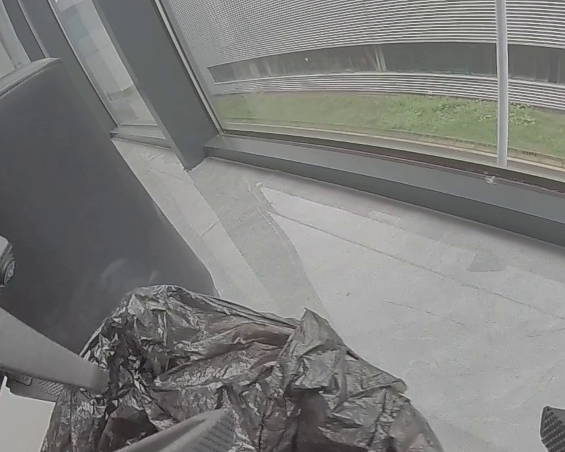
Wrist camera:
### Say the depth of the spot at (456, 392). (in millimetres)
312 mm or so.

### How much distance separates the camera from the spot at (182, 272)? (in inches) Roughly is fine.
Its depth is about 19 in.

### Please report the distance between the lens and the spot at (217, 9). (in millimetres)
I'd say 736 mm.

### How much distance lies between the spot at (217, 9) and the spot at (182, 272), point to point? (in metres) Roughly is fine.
My estimate is 0.63 m.

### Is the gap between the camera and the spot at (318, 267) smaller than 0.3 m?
no

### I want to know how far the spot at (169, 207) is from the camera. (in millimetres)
About 984 mm.

